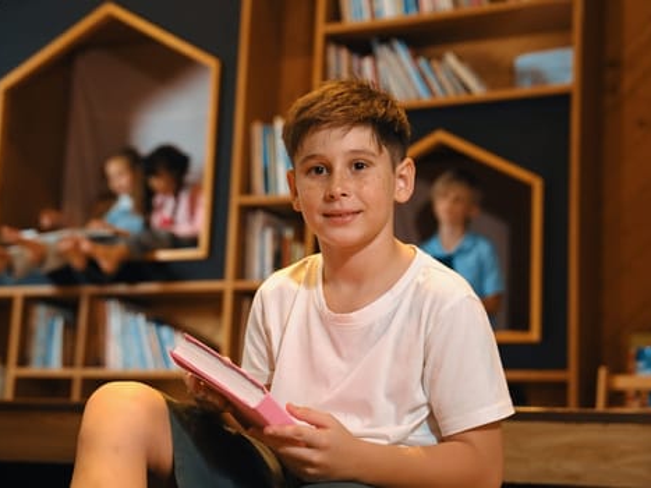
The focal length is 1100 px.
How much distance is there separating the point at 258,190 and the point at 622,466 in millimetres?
2045

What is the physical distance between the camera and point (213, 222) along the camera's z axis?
3809mm

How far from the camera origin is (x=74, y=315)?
413 cm

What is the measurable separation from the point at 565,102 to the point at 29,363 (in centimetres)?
211

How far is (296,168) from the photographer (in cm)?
147

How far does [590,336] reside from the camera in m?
3.39

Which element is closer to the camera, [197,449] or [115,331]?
[197,449]

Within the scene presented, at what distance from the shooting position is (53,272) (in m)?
3.99

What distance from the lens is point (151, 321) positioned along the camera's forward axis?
3903 mm

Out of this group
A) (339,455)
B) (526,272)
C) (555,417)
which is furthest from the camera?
(526,272)

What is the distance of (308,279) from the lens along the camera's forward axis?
1550mm

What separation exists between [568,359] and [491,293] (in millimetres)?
318

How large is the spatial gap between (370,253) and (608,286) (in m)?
2.19

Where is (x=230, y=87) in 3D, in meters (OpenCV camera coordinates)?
(-0.33, -0.55, 3.88)

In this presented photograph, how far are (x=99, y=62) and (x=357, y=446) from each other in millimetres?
3393

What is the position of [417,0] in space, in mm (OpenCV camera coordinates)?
(303, -802, 3650)

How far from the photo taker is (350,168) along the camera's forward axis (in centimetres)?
144

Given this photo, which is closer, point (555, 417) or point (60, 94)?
point (555, 417)

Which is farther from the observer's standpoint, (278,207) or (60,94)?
(60,94)

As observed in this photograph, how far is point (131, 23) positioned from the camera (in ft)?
13.4

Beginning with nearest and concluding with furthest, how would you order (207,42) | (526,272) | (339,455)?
(339,455)
(526,272)
(207,42)

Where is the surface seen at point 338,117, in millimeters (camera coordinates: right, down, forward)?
(16, -163, 1430)

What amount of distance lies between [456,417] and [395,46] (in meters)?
2.49
